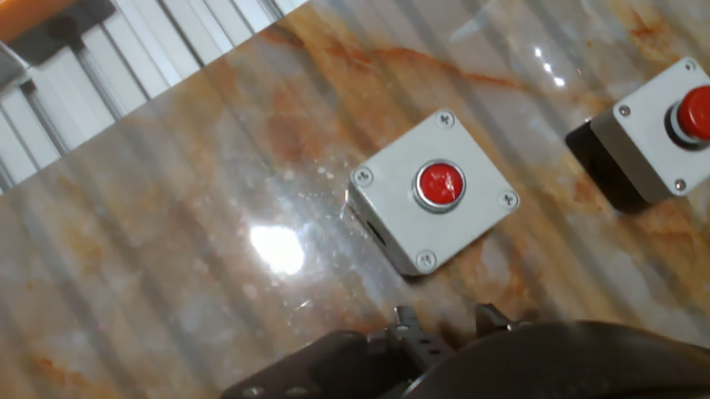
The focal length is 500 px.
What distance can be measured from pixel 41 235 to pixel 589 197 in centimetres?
39.6

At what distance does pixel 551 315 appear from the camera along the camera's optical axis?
365 mm

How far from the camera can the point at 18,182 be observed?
0.354m

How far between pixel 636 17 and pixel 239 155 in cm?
33.6

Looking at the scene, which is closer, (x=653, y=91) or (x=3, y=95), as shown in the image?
(x=653, y=91)

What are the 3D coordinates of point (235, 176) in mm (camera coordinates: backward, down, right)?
(-364, -18, -92)

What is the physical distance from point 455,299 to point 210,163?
20.3 cm

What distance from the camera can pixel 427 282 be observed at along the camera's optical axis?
1.188 ft

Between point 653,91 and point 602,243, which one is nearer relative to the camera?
point 653,91

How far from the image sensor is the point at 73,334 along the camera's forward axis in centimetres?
33.9

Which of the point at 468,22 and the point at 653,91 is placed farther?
the point at 468,22

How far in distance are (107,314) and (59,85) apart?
0.558 feet

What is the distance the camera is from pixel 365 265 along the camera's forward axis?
1.183 feet

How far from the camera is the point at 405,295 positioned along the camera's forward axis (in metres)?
0.359

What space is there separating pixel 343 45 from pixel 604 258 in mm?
253

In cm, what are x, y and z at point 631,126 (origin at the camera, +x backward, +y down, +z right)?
(-32.0, -4.7, 17.1)

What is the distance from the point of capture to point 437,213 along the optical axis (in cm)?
28.4

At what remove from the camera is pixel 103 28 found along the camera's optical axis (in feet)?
1.237

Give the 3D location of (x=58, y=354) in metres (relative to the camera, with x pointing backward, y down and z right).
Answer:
(-0.336, 0.102, -0.203)

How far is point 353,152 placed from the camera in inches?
14.71

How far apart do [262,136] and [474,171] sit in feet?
0.536
